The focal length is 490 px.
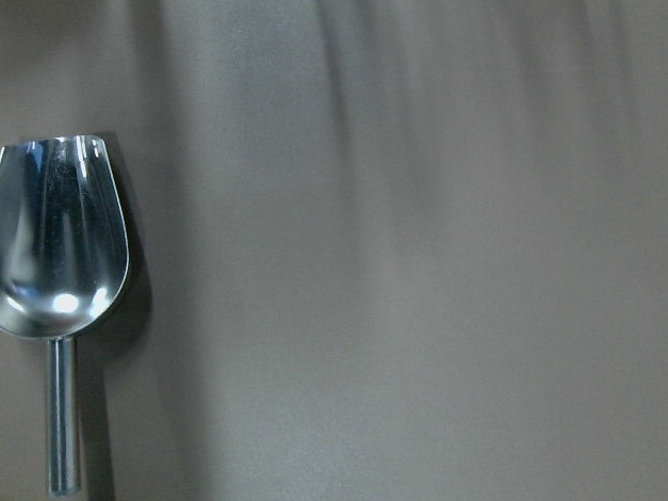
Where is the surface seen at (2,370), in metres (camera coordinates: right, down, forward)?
(-0.234, 0.085, 0.348)

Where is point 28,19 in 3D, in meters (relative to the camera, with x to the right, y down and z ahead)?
(-0.225, -0.170, 0.360)

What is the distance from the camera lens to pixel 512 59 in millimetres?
383

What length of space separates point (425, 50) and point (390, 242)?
15.1 centimetres

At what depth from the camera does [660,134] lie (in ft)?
1.27

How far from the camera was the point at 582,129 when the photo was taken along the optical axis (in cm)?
38.3

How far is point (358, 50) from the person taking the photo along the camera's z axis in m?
0.38

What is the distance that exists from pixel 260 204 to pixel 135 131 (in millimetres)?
105

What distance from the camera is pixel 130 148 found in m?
0.36

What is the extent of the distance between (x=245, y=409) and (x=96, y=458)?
10.9 centimetres

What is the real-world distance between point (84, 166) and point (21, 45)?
0.357ft

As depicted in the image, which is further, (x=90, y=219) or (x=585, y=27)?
(x=585, y=27)

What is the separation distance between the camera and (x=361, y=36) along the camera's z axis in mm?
376

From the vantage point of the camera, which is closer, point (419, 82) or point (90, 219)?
point (90, 219)

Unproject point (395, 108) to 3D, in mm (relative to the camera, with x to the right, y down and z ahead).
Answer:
(47, -108, 375)

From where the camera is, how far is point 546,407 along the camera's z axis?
14.61 inches

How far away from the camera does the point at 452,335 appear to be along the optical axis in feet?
1.21

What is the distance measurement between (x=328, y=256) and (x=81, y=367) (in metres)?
0.19

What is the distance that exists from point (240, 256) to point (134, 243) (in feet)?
0.25

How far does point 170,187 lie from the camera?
0.36 m
